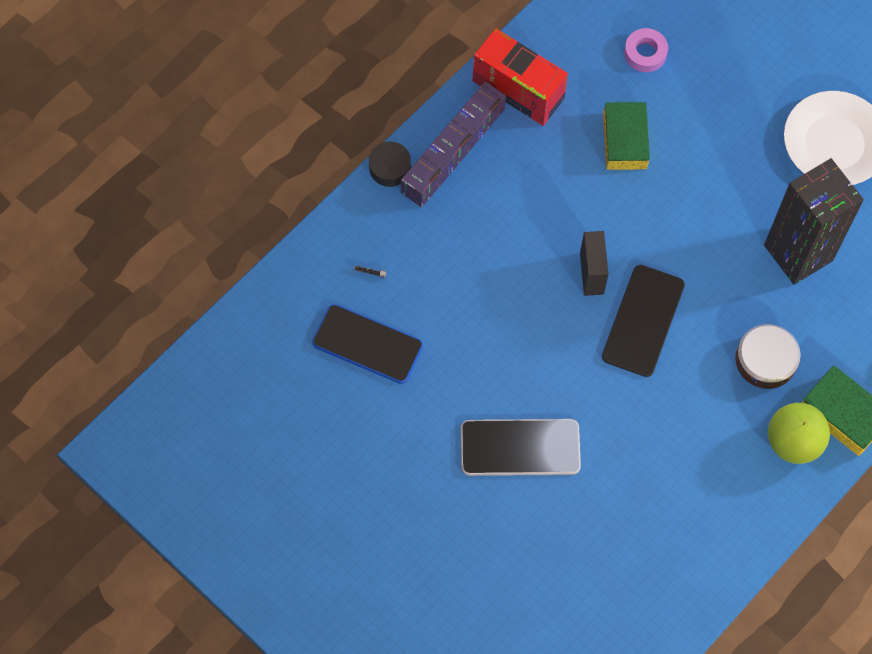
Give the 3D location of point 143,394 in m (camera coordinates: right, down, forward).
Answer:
(-0.400, 0.092, 2.733)

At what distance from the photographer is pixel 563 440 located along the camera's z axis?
106.53 inches

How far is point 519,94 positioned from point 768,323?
1.571 feet

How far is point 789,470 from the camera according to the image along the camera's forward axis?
106.39 inches

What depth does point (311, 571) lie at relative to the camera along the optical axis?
2646 millimetres

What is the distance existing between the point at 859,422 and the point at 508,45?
2.368 feet

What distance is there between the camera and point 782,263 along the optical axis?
2794mm

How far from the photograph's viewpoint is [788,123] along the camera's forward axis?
2869mm

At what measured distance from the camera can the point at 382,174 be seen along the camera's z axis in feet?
9.274

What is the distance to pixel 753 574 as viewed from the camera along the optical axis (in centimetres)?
265.0

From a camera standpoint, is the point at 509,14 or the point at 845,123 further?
the point at 509,14

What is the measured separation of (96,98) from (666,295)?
4.235 feet

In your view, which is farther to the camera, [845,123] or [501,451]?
[845,123]

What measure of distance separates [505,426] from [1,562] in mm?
1026

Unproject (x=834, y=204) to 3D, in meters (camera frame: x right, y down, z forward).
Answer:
(0.522, -0.160, 2.614)

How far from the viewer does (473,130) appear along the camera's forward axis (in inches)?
111.41

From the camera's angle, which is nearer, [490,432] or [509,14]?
[490,432]
